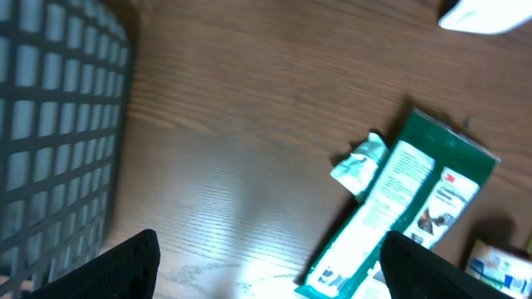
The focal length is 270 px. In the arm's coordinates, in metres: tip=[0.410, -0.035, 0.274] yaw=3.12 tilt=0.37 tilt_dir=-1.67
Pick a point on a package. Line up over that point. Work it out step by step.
Package: pixel (433, 174)
Spot straight below the gripper: (259, 155)
Offset right in the picture ≈ 0.219 m
Offset up in the picture ≈ -0.016 m
Picture right, in the arm's axes = (cos(yaw), sin(yaw)) = (cos(3.12), sin(3.12)) = (-1.000, 0.022)
Picture up, in the arm's axes = (-sin(yaw), cos(yaw)) = (-0.022, -1.000)
Move = offset right × picture right + offset up × picture up = 0.219 × (-1.000, 0.022) + (-0.016) × (-0.022, -1.000) = (-0.219, 0.021) m
New position = tip + move = (0.410, -0.035) + (-0.219, 0.021) = (0.191, -0.014) m
Distance to move = √((-0.219)² + 0.021²) = 0.220 m
Lined up before the move (within 0.02 m)? 0.220 ≥ 0.02, so no
